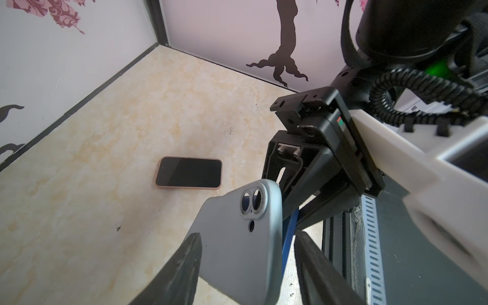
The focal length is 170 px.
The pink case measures 71 mm across.
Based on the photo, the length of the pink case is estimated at 149 mm.
